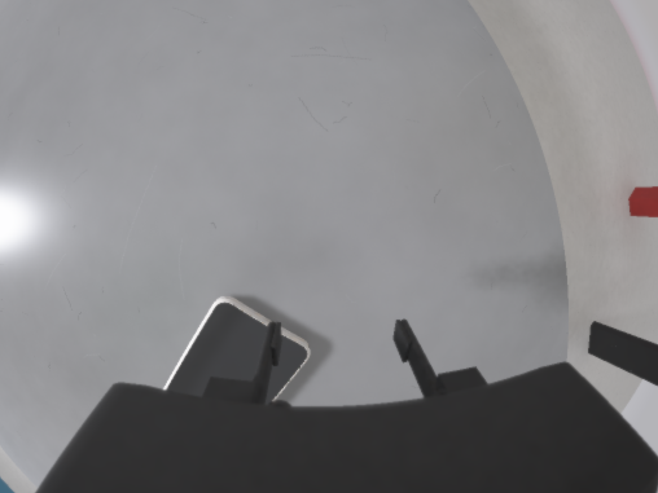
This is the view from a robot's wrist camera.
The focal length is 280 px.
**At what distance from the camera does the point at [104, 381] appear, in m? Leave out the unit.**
0.159

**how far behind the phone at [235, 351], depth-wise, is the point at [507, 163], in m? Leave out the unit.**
0.025

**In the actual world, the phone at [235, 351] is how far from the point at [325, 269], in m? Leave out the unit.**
0.081

